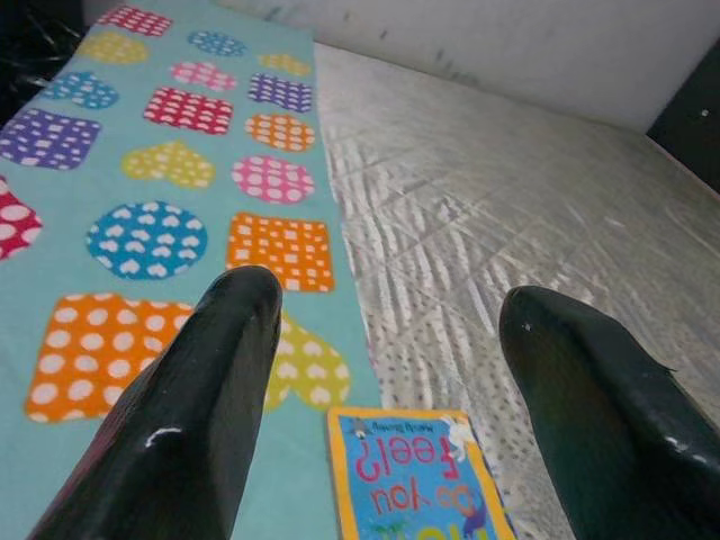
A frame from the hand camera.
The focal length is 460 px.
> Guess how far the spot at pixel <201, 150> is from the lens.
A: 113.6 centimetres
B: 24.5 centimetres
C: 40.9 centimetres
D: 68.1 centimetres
D: 68.1 centimetres
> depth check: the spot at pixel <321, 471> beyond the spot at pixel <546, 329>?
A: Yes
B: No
A: Yes
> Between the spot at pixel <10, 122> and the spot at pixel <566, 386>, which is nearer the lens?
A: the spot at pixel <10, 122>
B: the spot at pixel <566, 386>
B: the spot at pixel <566, 386>
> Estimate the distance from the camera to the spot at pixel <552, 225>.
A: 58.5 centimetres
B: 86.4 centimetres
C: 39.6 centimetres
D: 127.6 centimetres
B: 86.4 centimetres
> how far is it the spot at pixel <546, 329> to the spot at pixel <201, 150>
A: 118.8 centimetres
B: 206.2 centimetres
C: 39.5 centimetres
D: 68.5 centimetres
D: 68.5 centimetres
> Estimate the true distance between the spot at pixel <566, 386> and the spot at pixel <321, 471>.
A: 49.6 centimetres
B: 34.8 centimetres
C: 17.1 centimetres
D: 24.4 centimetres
B: 34.8 centimetres
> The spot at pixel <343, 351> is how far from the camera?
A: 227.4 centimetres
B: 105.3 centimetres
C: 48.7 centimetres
C: 48.7 centimetres
